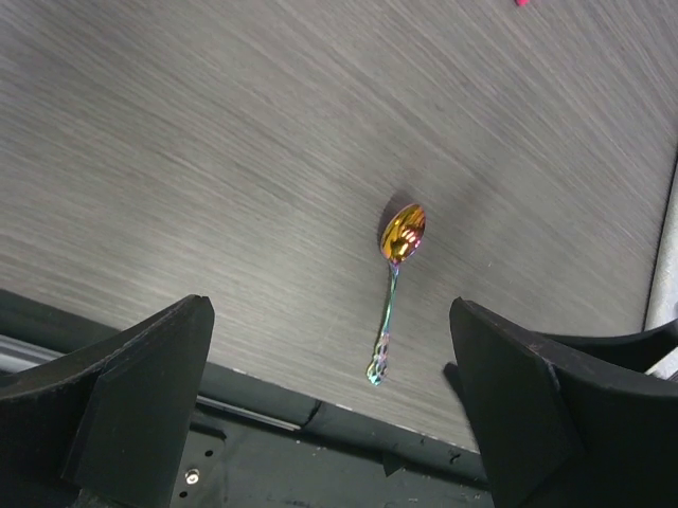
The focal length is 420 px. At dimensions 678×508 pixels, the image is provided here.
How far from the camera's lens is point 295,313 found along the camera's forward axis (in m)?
0.32

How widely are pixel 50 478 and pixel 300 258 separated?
0.24 m

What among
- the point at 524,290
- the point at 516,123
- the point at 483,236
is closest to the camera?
the point at 516,123

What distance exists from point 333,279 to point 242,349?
3.38 inches

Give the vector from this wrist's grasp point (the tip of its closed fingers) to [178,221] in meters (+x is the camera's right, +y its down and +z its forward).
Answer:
(-0.100, -0.040, 0.116)

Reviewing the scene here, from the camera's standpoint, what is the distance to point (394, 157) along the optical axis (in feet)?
1.00

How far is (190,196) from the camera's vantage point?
0.864 feet

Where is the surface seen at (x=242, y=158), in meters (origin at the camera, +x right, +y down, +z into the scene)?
(-0.063, -0.063, 0.267)

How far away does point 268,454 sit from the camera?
0.35 m

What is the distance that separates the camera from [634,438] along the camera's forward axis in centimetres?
5.9

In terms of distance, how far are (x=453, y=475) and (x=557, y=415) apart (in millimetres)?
448

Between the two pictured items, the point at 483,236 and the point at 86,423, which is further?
the point at 483,236

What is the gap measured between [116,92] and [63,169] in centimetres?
5.3

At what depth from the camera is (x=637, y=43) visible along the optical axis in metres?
0.35

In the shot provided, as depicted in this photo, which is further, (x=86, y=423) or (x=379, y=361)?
(x=379, y=361)

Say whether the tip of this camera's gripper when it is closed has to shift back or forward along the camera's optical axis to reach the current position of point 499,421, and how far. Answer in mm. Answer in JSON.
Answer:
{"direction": "back", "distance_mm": 42}

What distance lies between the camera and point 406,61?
0.29m

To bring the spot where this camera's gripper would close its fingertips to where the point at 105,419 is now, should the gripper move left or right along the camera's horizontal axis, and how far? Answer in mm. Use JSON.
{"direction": "left", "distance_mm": 43}

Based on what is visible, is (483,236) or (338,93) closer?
(338,93)

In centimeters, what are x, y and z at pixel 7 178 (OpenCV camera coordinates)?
(-18.3, -4.3, 22.6)

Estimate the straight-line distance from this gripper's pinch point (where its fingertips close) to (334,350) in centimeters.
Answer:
19.9

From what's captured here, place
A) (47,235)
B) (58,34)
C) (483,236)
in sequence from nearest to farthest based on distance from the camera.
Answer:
(58,34), (47,235), (483,236)

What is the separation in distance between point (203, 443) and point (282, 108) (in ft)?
0.84

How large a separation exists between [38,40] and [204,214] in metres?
0.12

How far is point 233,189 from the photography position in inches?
10.70

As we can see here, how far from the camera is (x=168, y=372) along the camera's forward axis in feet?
0.36

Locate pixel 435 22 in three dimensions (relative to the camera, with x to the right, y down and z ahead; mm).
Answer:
(66, -161, 284)
